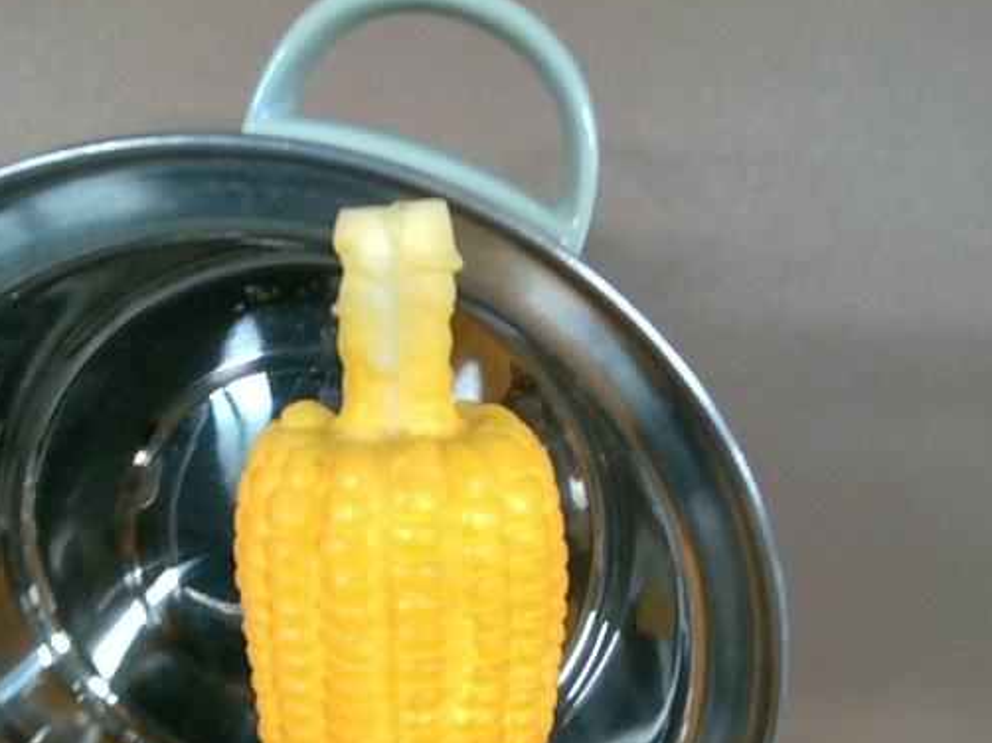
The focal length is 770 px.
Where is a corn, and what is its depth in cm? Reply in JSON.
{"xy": [404, 554], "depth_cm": 10.4}
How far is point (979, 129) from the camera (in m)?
0.264
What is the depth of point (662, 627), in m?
0.199
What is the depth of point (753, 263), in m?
0.277
